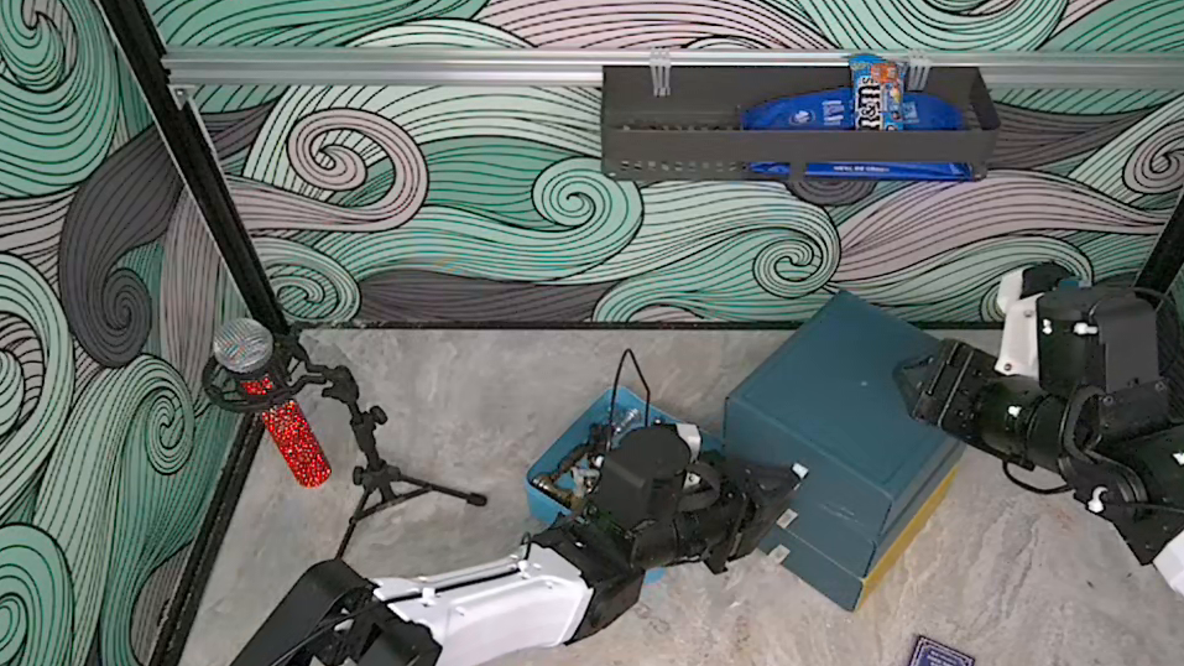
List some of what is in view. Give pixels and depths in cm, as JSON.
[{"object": "blue snack packet", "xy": [813, 107], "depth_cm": 94.1}]
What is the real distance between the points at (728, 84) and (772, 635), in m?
0.587
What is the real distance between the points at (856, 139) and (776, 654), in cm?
53.3
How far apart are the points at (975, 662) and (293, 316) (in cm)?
98.4
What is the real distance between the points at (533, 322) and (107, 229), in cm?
52.7
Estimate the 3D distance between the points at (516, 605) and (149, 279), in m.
0.673
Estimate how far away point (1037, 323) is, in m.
0.572
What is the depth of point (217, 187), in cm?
108.1
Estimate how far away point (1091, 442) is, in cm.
54.6
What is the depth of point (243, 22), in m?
0.950
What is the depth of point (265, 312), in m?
1.227
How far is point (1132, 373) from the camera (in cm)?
54.0
